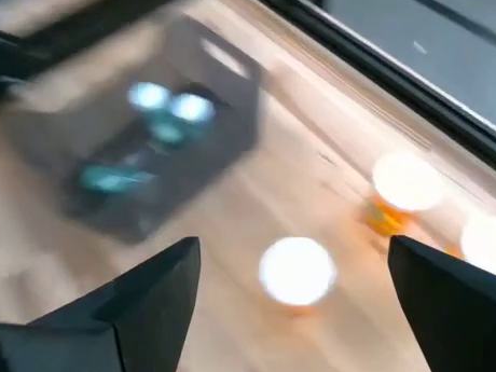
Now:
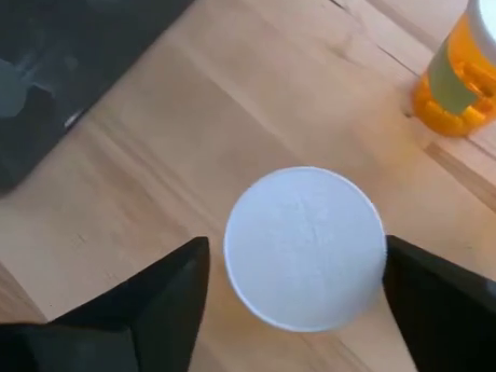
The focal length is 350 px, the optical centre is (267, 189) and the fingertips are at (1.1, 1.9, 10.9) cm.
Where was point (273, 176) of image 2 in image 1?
[286, 240]
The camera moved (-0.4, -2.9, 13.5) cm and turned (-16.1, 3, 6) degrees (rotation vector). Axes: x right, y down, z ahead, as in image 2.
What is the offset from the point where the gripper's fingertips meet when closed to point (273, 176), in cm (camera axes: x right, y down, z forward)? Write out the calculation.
In image 1: (286, 240)
Lens distortion: small
Without the rotation = (286, 240) rotated by (16.1, -3, -6) degrees = (268, 140)
Disparity in y = 140 − 176 = -36 px
Pixels from centre = 140 − 189 = -49 px
Depth = (focal length × move down − pixels from centre × move ahead) / disparity = (350 × (-2.9) − (-49) × 13.5) / (-36) = (-1015 − (-661.5)) / (-36) = -353.5 / (-36) = 9.8 cm
Right of the camera = (x − centre x) × depth / focal length = (273 − 267) × 9.8 / 350 = 0.2 cm
Down from the camera = (y − centre y) × depth / focal length = (176 − 189) × 9.8 / 350 = -0.4 cm
From the fingertips = (right, down, depth) − fingertips = (0.2, -0.4, 9.8) − (1.1, 1.9, 10.9) = (-0.9, -2.3, -1.1) cm
Between the fingers? no
